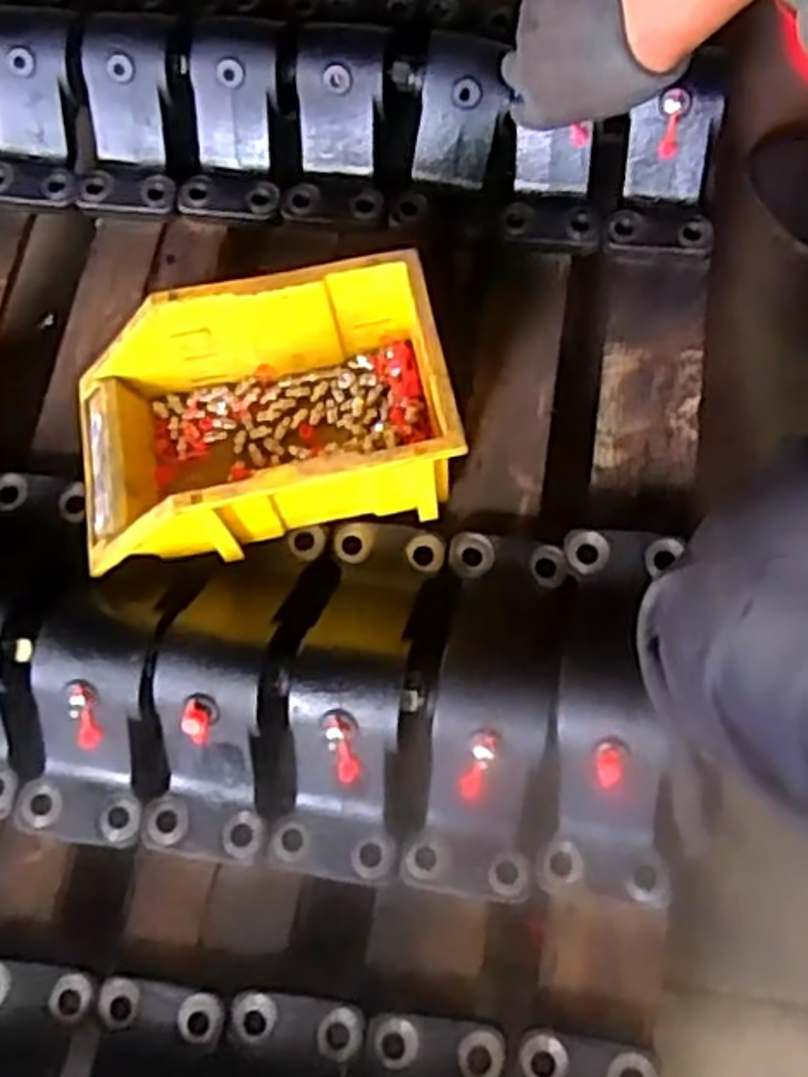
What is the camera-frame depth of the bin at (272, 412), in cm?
66.5
